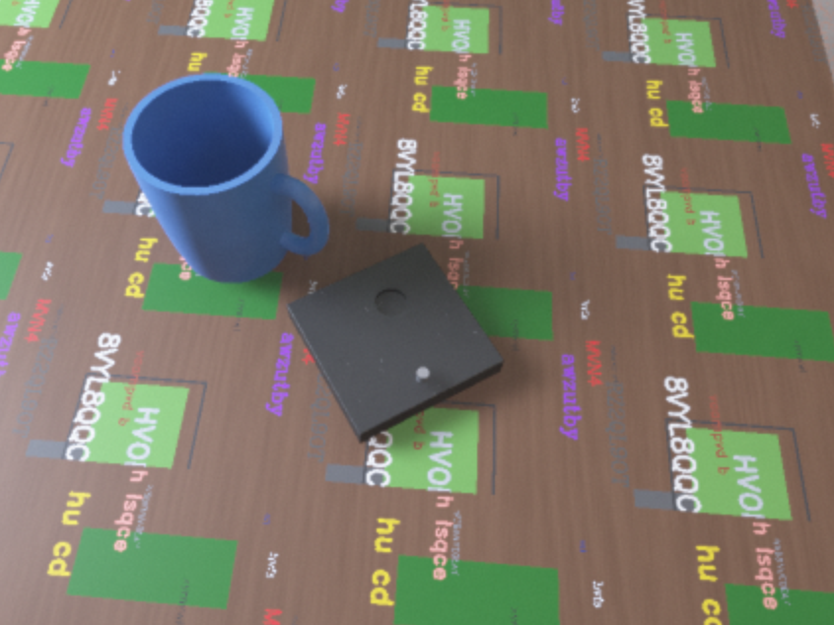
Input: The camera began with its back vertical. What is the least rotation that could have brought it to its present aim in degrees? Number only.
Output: 60
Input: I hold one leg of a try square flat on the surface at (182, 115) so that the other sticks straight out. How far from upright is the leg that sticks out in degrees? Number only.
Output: 89
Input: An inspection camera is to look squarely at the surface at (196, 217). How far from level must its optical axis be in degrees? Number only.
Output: 1
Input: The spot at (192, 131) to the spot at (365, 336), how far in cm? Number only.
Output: 15
